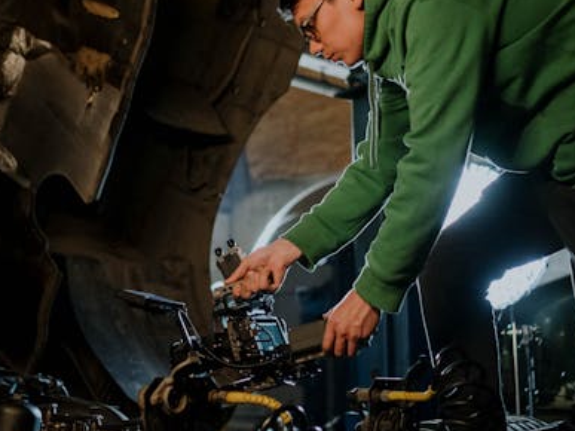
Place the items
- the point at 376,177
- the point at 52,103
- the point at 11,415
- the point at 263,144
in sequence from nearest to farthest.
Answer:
the point at 11,415 → the point at 376,177 → the point at 52,103 → the point at 263,144

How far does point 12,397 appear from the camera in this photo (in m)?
2.14

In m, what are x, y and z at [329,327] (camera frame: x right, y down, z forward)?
(0.09, 0.24, 2.01)

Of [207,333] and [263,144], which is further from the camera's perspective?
[263,144]

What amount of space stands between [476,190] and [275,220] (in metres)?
2.36

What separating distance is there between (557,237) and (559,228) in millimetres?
211

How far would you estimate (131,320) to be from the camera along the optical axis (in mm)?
3353

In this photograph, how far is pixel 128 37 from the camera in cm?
302

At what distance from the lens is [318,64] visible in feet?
21.4

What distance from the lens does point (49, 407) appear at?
217 cm

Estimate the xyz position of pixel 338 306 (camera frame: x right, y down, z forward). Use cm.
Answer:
(11, 20, 202)

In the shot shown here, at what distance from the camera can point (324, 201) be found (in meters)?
2.51

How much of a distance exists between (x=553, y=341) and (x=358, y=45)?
303cm

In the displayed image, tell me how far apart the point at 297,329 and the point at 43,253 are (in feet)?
3.95

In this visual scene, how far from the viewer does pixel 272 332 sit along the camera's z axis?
2233mm

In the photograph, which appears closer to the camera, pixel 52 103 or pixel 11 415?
pixel 11 415

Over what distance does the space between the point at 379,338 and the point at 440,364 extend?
2467 millimetres

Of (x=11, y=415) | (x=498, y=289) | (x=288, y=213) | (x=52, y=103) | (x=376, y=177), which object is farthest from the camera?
(x=288, y=213)

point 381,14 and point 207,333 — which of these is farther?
point 207,333

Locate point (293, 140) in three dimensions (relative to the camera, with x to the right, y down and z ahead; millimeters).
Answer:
(52, -691, 8503)

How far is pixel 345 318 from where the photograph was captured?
6.51 feet

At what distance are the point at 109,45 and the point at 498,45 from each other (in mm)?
1463

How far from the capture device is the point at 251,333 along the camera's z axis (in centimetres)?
218
